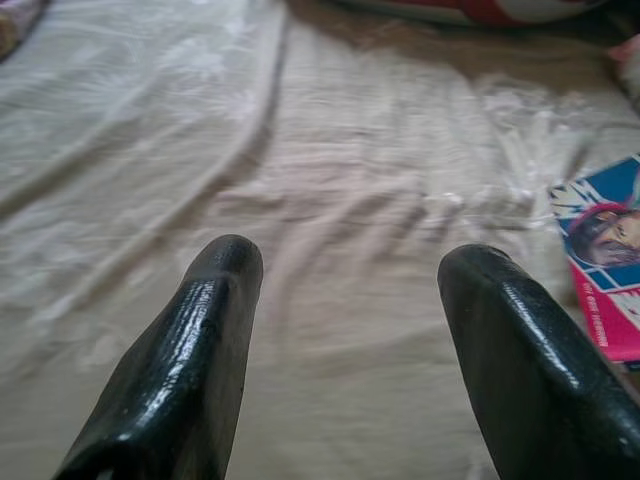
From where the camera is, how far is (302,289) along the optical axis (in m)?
0.31

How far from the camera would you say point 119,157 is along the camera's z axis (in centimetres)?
36.7

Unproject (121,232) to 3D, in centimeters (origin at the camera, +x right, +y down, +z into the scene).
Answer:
(-15.8, -0.6, 31.7)

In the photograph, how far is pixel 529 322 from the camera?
0.215 feet

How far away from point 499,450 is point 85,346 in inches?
10.41

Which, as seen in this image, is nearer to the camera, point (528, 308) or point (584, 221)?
point (528, 308)

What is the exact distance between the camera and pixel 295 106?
1.518ft

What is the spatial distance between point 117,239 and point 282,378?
0.17m

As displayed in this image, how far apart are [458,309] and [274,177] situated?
1.019 ft

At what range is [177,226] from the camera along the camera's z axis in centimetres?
32.9

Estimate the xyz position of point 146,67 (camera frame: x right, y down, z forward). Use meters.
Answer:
(-0.203, -0.199, 0.461)

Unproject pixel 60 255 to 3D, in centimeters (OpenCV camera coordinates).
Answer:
(-19.3, 1.1, 29.6)

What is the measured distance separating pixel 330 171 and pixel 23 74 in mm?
334

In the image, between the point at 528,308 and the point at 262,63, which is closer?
the point at 528,308

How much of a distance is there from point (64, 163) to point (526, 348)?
0.39 m

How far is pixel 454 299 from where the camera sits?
0.10 meters

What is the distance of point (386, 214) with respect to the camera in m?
0.37

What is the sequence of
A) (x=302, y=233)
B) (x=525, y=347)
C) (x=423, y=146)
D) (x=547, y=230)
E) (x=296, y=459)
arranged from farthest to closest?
(x=423, y=146) > (x=547, y=230) > (x=302, y=233) > (x=296, y=459) > (x=525, y=347)

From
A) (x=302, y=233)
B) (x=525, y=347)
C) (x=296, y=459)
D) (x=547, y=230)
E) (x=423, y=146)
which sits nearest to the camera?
(x=525, y=347)

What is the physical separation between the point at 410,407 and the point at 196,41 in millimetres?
493

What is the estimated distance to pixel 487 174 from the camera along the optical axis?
43.4 centimetres

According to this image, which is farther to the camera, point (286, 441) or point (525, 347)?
point (286, 441)

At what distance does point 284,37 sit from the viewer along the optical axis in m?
0.56
